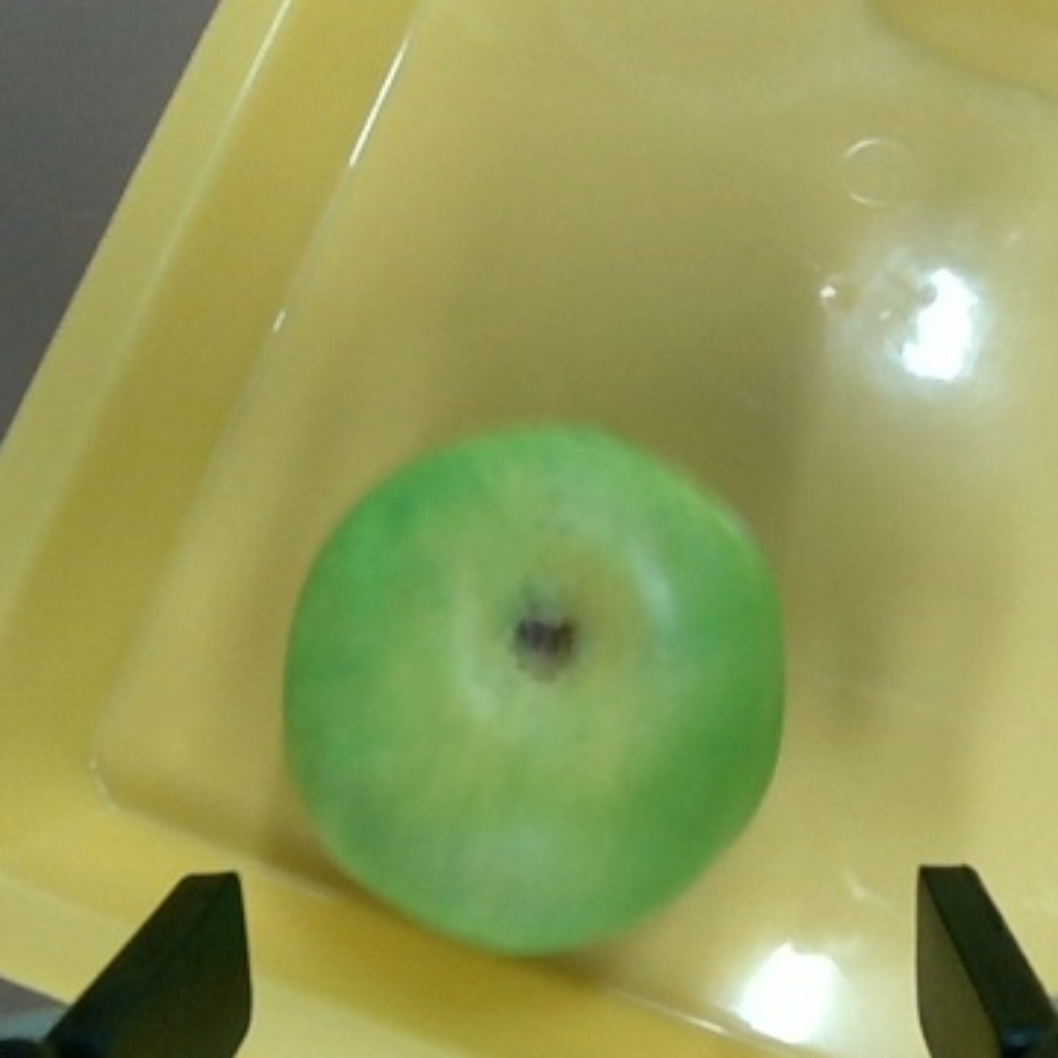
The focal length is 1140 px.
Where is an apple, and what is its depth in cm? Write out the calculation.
Pixel: (536, 677)
Edge pixels: (533, 427), (533, 953)
Size in pixels = 953 - 427 = 526 px
Actual size ≈ 7.3 cm
Distance from the camera = focal length * actual size / size in pixels = 1140 * 7.3 / 526 = 15.8 cm
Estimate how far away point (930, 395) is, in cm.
22.6
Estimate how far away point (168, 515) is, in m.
0.217
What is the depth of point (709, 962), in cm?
19.6
